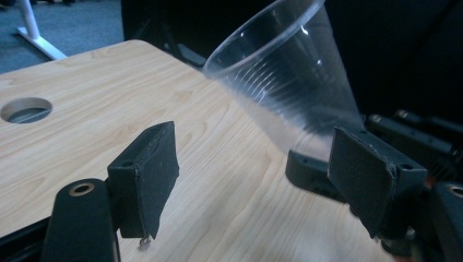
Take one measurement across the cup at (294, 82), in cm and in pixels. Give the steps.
Physical span: about 5.7 cm
Edges: (255, 121), (335, 42)
Span in the image = sqrt((335 - 255)^2 + (121 - 42)^2) = 112 px
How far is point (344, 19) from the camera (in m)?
0.866
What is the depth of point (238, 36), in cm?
14.4
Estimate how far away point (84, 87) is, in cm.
33.6
